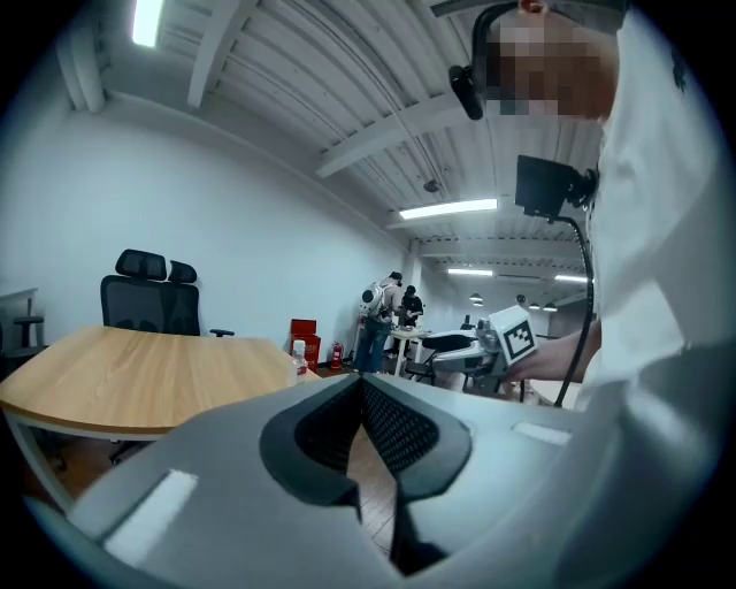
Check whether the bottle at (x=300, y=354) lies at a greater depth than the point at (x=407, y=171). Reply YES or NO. NO
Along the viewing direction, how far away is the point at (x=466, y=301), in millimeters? ~3595 mm
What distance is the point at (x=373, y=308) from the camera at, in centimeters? ~167.3 cm
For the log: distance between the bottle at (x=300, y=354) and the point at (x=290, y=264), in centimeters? ~118.3 cm
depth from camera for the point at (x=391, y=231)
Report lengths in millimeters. ~2424 mm
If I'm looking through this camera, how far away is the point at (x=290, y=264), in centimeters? ~139.6 cm
